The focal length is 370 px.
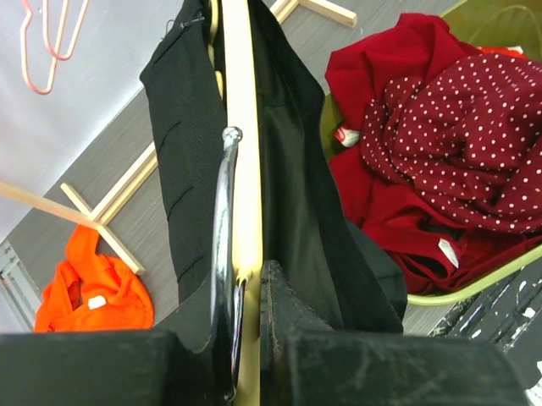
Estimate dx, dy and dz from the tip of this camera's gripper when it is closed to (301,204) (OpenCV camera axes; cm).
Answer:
(2.7, -1.8, 4.1)

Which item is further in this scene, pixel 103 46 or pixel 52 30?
pixel 103 46

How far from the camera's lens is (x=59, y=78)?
65.5cm

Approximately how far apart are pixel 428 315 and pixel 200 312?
0.499 meters

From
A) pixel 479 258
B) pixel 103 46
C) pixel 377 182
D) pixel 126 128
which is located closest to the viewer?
pixel 479 258

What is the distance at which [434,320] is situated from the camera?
0.505 m

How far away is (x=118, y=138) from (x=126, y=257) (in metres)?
0.269

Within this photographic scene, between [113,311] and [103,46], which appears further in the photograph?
[103,46]

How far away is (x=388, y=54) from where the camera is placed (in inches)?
17.37

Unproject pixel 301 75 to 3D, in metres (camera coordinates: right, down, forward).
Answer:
(0.016, -0.069, 0.199)

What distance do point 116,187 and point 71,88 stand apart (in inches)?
8.58

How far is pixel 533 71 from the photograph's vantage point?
0.379 metres

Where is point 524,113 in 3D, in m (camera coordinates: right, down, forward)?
(0.241, -0.085, 0.359)

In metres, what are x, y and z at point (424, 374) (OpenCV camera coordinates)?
(0.013, 0.015, 0.032)

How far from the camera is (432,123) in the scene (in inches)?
16.65

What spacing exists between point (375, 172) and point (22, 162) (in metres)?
0.663

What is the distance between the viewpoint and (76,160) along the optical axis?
76.2cm

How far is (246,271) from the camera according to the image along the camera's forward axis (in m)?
0.114

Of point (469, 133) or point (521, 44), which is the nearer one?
point (469, 133)

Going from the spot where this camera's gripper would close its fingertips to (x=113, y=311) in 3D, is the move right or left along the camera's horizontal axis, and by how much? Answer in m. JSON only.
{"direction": "left", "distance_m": 0.248}

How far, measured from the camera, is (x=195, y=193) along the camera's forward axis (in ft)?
0.682

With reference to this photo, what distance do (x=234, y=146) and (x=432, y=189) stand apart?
12.76 inches

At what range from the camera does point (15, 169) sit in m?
0.693

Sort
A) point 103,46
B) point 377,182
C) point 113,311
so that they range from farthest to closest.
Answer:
point 103,46 > point 113,311 > point 377,182

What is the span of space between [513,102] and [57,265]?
0.762 metres

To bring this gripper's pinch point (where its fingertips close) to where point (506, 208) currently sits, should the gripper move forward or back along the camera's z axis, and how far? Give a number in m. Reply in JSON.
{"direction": "forward", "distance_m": 0.210}

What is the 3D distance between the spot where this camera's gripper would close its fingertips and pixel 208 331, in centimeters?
7.6
